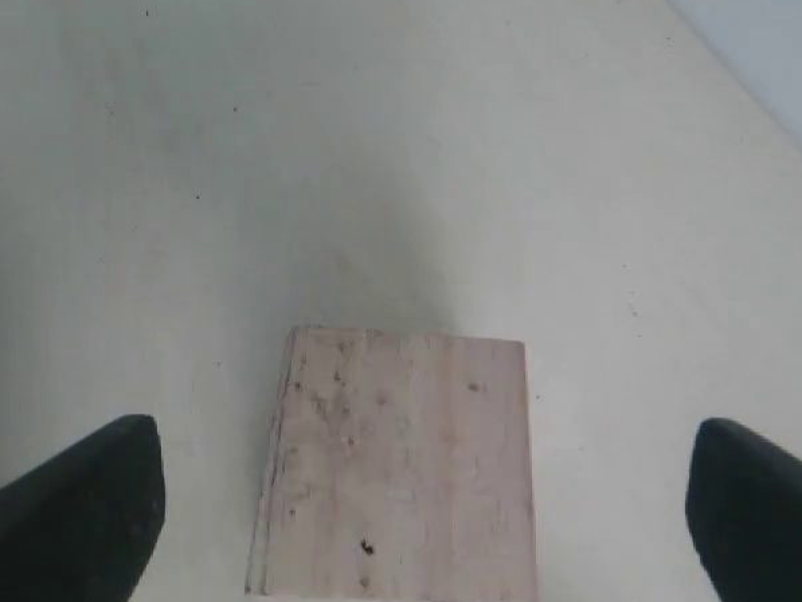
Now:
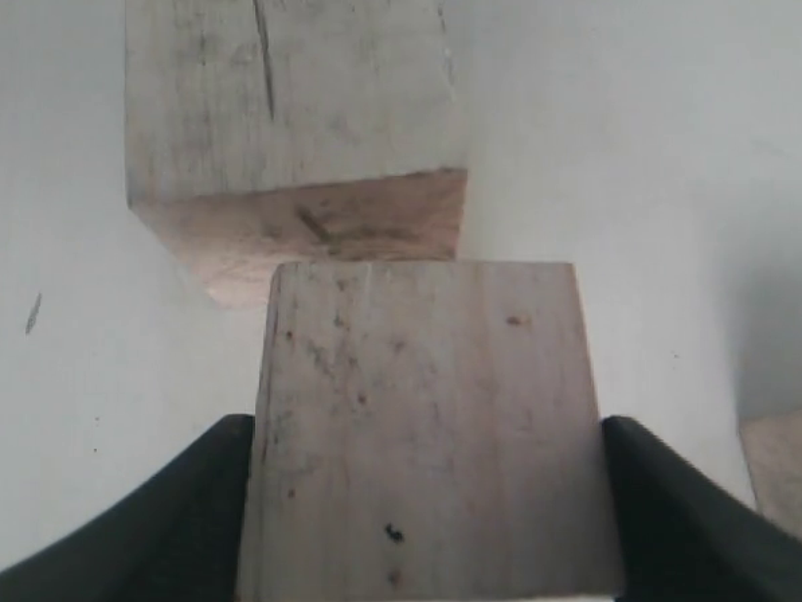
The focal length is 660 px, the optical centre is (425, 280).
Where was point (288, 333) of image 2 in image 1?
moved
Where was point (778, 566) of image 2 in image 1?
on the gripper
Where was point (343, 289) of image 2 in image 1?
moved
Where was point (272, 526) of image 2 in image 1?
moved
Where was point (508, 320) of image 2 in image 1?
moved
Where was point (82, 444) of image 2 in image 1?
out of view
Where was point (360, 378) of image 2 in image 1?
moved
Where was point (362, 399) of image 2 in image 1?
moved
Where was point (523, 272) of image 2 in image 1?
moved
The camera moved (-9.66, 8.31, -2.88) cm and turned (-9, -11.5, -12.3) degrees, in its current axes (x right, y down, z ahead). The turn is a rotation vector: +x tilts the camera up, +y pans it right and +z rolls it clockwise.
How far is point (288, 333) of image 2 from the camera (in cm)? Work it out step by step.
In image 1: it moved, so can't triangulate
Depth ≈ 11.1 cm
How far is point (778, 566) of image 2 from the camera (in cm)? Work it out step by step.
In image 1: it moves with the camera, so can't triangulate
Depth ≈ 7.4 cm
